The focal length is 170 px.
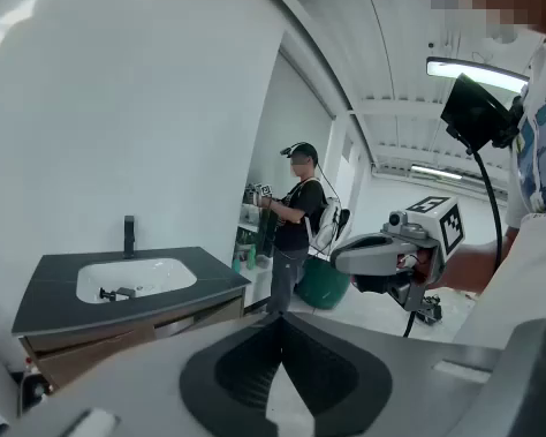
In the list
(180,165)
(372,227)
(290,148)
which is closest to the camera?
(180,165)

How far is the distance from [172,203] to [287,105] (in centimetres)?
136.3

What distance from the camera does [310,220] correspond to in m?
1.17

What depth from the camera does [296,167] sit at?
46.11 inches

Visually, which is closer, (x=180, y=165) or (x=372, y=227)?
(x=180, y=165)

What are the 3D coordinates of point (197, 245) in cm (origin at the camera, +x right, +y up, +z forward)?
(-44.8, -15.3, 98.1)

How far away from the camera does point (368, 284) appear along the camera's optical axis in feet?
0.68

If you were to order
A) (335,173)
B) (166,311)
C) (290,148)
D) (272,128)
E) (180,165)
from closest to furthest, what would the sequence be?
(166,311), (180,165), (290,148), (272,128), (335,173)

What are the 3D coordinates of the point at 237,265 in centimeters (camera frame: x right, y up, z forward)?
(-29.6, -39.2, 140.4)

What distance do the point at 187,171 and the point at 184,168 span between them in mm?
17

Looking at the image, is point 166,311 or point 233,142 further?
point 233,142

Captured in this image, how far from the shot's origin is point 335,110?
2.07 m

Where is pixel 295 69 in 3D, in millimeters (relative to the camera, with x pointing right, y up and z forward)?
(205, 1484, 1444)

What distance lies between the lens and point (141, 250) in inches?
28.90

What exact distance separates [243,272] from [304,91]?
1930mm

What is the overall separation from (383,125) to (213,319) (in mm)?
3302

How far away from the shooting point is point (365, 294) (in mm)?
2169

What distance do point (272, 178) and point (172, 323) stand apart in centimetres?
137.2

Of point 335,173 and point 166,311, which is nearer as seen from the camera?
point 166,311

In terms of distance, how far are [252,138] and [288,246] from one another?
756 millimetres

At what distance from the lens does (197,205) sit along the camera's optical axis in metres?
0.94

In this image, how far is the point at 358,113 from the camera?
6.848ft

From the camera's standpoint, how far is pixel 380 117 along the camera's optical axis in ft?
7.16
